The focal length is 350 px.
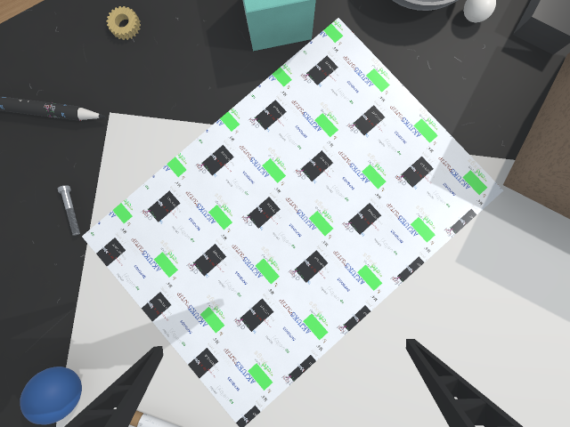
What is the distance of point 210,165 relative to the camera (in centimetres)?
30.6

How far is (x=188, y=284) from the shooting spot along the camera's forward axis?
0.974ft

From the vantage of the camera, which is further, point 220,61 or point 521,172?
point 220,61

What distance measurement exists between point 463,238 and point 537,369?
0.121m

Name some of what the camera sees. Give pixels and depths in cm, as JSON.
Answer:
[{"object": "marker", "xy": [46, 109], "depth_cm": 30.0}, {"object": "ball", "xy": [51, 395], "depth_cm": 25.6}, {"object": "bolt", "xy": [69, 208], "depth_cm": 29.9}, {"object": "gear", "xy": [119, 17], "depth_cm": 31.5}]

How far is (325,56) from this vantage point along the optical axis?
31.3cm

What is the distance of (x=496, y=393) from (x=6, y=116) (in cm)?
48.3

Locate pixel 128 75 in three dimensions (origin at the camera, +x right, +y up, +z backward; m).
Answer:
(-0.140, 0.124, -0.315)

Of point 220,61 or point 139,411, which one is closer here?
point 139,411

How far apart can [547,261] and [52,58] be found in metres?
0.467

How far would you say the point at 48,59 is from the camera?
1.042 ft

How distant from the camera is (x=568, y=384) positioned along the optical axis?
28.6 cm

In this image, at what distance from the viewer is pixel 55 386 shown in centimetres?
26.0

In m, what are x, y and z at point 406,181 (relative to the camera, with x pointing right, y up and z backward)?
(0.105, 0.028, -0.302)

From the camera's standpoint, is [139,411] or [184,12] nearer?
[139,411]

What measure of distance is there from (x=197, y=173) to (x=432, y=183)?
203mm

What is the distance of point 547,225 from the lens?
11.72 inches

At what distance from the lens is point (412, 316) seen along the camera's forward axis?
0.960 ft
